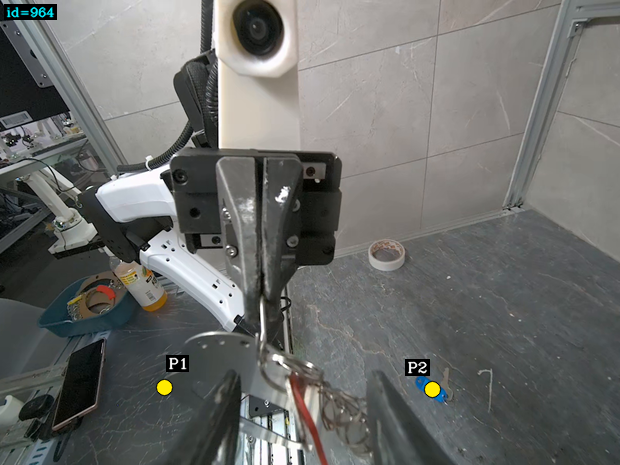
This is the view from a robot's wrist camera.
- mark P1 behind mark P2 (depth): 83 millimeters.
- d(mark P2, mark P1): 508 millimeters.
